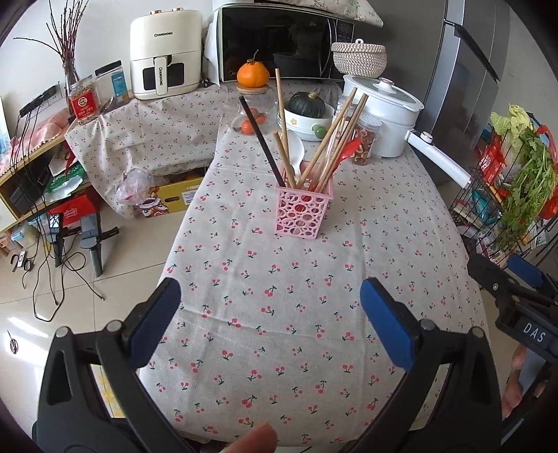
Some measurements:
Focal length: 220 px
> If I'm looking through this camera, how far away is the air fryer at (166, 54)?
(a) 42.0 centimetres (b) 19.6 centimetres
(a) 42.0 centimetres
> What's the depth of the point at (426, 258) in this frame?
(a) 151.2 centimetres (b) 69.5 centimetres (c) 32.0 centimetres
(c) 32.0 centimetres
> Find the depth of the point at (116, 205).
(a) 65.0 centimetres (b) 30.0 centimetres
(a) 65.0 centimetres
> Where along the depth axis is the point at (257, 108), counting from the camera?
(a) 50.7 centimetres (b) 32.5 centimetres
(a) 50.7 centimetres
> depth check: the point at (179, 80) vs the point at (331, 394), which is farther
(a) the point at (179, 80) (b) the point at (331, 394)
(a) the point at (179, 80)
> What's the depth to the point at (430, 162)?
(a) 337.4 centimetres (b) 70.3 centimetres (c) 200.0 centimetres (d) 118.5 centimetres
(b) 70.3 centimetres
> What's the distance to the point at (98, 215) from the camera position?
(a) 253.4 centimetres (b) 154.4 centimetres (c) 57.3 centimetres (d) 94.0 centimetres
(c) 57.3 centimetres
> How far is the point at (179, 80) located from the air fryer at (166, 54)?
(a) 10.0 centimetres (b) 4.6 centimetres
(a) 10.0 centimetres
